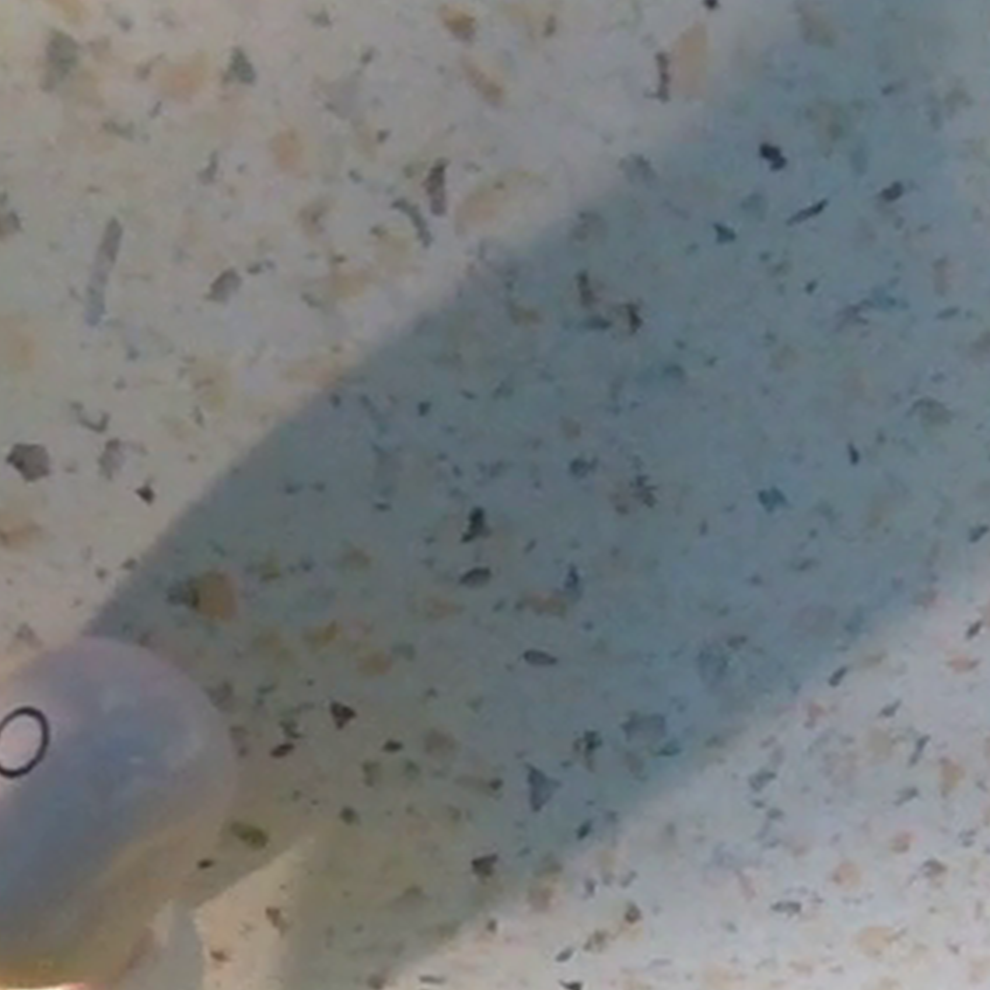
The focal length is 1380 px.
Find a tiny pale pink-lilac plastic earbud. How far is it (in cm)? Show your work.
Pixel: (64, 823)
Edge pixels: (7, 987), (168, 665)
Apparent span = sqrt((168 - 7)^2 + (987 - 665)^2) = 360 px
Physical span ≈ 2.2 cm
Depth = focal length * physical span / apparent span = 1380 * 2.2 / 360 = 8.4 cm
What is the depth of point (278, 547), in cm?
8.7
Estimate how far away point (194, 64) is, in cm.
7.6
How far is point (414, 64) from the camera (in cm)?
8.0
